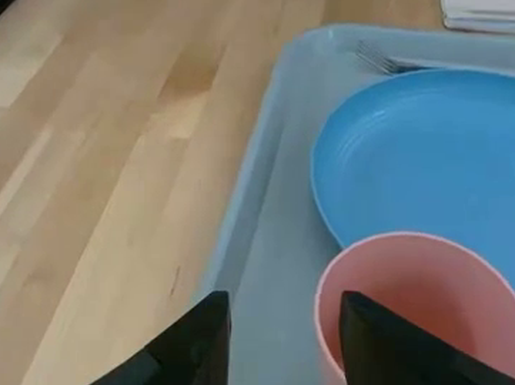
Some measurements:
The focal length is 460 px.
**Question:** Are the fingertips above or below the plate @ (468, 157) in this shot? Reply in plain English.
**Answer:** In the shot, the fingertips are below the plate @ (468, 157).

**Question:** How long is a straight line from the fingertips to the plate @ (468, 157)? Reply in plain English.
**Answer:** 33.9 cm from the fingertips.

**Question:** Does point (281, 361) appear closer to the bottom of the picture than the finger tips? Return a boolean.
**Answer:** True.

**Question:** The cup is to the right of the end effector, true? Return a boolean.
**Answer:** true

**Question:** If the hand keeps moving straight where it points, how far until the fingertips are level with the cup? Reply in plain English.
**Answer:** 10.3 cm more.

